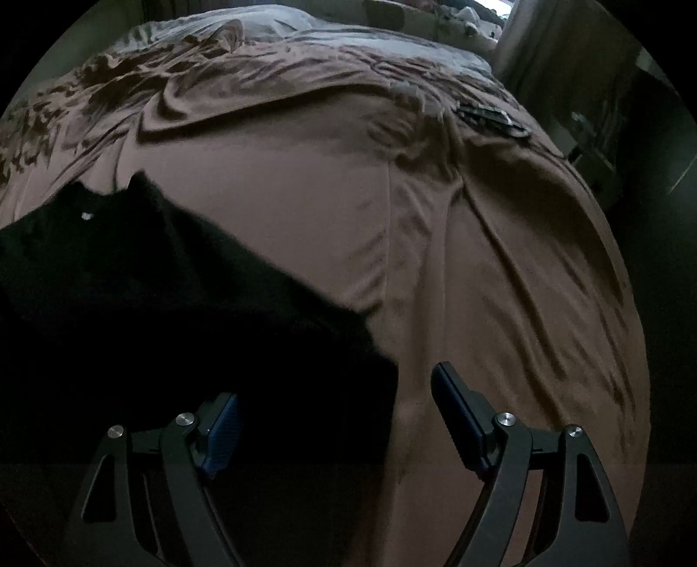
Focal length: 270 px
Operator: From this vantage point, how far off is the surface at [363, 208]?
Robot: ~26.8 cm
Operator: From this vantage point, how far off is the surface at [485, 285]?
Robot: ~25.6 cm
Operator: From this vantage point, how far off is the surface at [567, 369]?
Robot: ~22.6 cm
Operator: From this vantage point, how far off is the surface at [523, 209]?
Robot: ~30.7 cm
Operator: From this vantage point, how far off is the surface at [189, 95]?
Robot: ~29.9 cm
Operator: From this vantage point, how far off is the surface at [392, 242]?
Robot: ~25.7 cm
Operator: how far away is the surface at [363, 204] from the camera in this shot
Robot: ~27.0 cm
